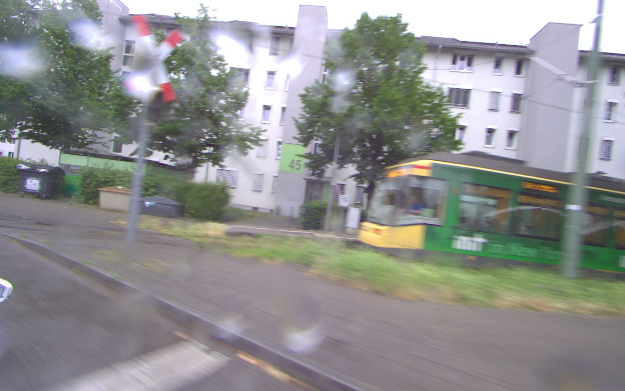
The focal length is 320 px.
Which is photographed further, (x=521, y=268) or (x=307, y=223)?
(x=307, y=223)

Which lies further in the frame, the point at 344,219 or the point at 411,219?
the point at 344,219

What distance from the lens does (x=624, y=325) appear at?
5.37 meters

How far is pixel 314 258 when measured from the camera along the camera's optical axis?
289 inches

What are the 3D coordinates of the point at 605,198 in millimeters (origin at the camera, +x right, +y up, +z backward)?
(8956, 155, -9864)

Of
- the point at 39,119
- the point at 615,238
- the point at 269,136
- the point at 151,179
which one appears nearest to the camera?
the point at 615,238

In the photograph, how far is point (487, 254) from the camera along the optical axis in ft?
29.6

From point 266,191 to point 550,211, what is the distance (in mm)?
19468

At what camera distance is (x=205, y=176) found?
26142 millimetres

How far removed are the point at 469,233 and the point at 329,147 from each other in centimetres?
813

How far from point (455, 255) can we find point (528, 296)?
2.90 meters

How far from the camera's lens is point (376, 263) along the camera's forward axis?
6619 mm

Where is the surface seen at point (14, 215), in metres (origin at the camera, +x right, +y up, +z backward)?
(-8.75, -0.31, -9.39)

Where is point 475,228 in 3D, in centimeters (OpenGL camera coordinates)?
(448, -64, -891)

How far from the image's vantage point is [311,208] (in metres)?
14.8

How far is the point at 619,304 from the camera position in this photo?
20.8 ft

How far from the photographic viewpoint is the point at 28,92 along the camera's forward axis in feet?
50.3

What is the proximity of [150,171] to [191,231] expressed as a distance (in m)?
5.83

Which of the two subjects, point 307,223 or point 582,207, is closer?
point 582,207

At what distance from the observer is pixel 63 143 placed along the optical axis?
1760cm

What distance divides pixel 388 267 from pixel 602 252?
8.32m

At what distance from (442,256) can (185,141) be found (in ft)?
40.0

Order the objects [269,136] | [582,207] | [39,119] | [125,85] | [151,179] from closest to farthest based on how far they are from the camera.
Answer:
[125,85]
[582,207]
[151,179]
[39,119]
[269,136]
